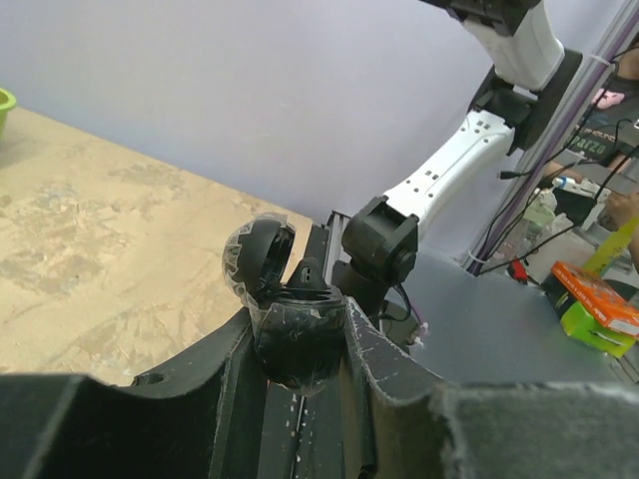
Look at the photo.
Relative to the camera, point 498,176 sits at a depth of 71 centimetres.
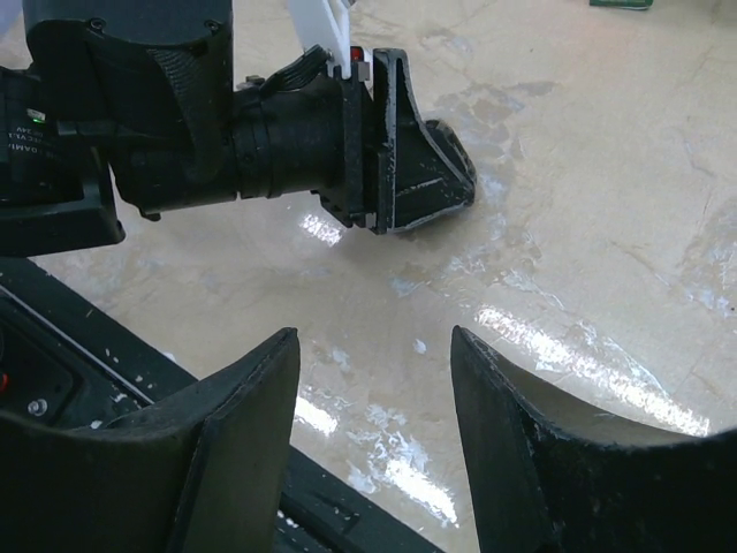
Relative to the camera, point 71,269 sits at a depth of 41 centimetres.
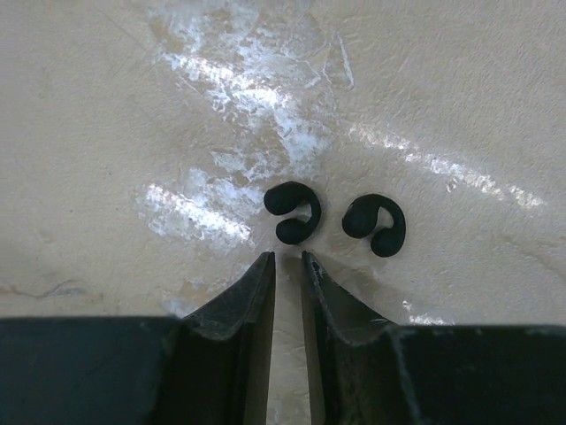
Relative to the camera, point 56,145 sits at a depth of 18 centimetres.
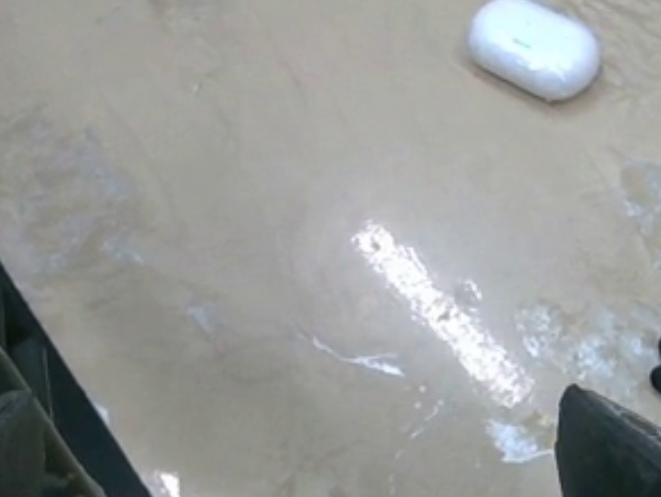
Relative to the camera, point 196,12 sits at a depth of 52 centimetres.
